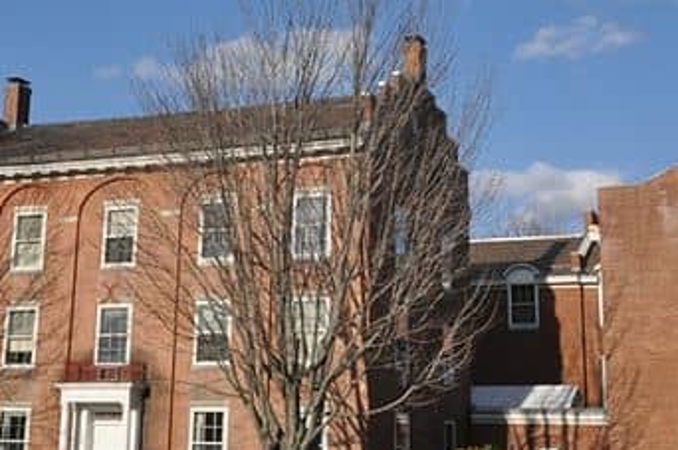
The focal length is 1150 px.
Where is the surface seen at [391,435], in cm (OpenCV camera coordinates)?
(146, 588, 3277)

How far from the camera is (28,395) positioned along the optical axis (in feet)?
112

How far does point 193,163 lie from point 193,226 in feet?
21.2

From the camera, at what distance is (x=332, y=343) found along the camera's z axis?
25.2m

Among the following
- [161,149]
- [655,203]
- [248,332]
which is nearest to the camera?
[248,332]

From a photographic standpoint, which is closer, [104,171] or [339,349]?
[339,349]

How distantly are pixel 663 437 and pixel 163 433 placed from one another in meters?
14.8

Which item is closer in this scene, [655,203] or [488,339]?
[655,203]

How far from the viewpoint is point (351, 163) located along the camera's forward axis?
25614mm

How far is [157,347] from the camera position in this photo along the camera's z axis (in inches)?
1300

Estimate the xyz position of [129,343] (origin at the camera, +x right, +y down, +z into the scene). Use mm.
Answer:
(-6087, 3441, 33417)

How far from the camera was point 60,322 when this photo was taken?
3431 cm

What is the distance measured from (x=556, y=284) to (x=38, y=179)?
64.2 feet

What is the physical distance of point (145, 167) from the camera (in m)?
33.7

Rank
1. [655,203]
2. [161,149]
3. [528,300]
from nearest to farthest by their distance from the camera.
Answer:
[161,149], [655,203], [528,300]

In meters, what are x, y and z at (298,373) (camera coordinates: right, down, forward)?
(-0.90, 3.24, 25.40)

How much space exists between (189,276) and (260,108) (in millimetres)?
8073

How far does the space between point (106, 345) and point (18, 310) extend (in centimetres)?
338

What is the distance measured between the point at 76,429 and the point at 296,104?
515 inches

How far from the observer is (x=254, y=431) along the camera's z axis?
31560 mm

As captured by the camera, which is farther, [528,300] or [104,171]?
[528,300]

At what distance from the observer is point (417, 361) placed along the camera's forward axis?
1203 inches

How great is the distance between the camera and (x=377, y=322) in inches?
1018
